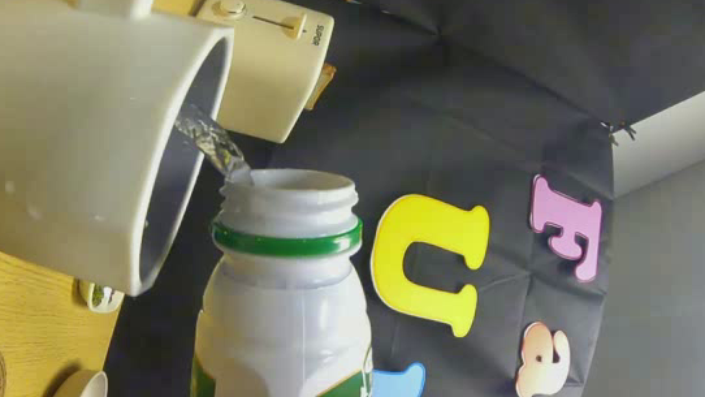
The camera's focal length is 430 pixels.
Prompt: Is the white cup @ (27, 125) located more distant from the camera compared to the white plastic bottle @ (284, 365)?
Response: nope

Prompt: Tell me the distance from the viewpoint to the point at (567, 273).
Response: roughly 109.8 centimeters

Prompt: Give me the range from the camera to the point at (588, 116).
Response: roughly 132.2 centimeters

Prompt: The point at (445, 67) is less than 150 centimeters from camera, true?
Response: yep

Prompt: From where the camera is, is the point at (298, 68) the more distant one compared to the point at (376, 16)?
Response: nope

Prompt: For the point at (423, 216) and the point at (522, 152), whose distance to the camera is larger?
Response: the point at (522, 152)

Prompt: Please estimate how far the point at (522, 152) lies from the point at (567, 273).
Response: roughly 40.8 centimeters

